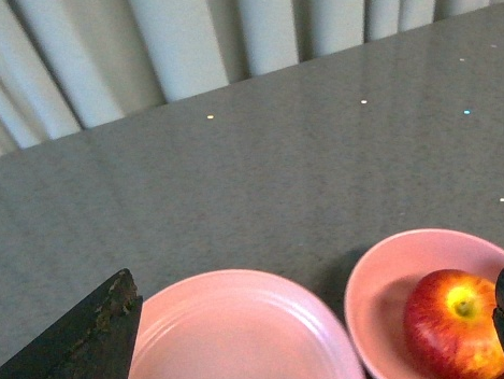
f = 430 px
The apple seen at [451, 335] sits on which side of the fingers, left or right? Right.
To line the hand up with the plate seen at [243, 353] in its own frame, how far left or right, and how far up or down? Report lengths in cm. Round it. 3 centimetres left and 20 centimetres down.
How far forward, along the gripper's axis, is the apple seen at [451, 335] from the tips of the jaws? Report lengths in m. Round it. Around 0.10 metres.
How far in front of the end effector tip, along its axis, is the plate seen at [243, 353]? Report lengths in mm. Around 140 millimetres.
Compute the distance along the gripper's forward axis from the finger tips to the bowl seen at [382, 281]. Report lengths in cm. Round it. Around 17 centimetres.
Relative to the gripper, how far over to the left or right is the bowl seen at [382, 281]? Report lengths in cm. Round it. 8 centimetres right.
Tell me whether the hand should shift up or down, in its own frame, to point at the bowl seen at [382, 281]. Down.
